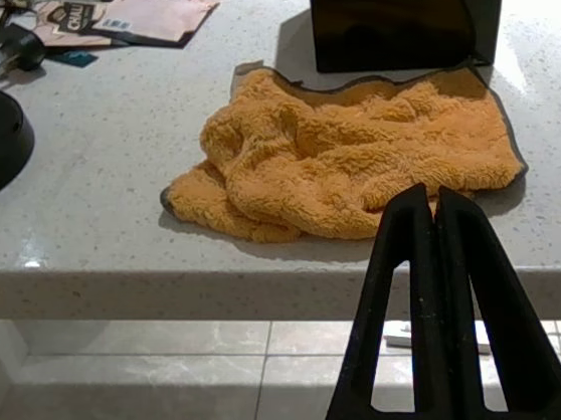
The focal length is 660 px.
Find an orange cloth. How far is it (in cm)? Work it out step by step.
Location: (315, 153)
Edges: (206, 155), (518, 155)
Size in pixels = 518 - 206 = 312 px
Real size ≈ 18.4 cm
Distance from the camera = focal length · real size / size in pixels = 660 · 18.4 / 312 = 38.9 cm
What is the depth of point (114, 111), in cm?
45.6
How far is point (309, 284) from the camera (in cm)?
33.2
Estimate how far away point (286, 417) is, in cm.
138.5
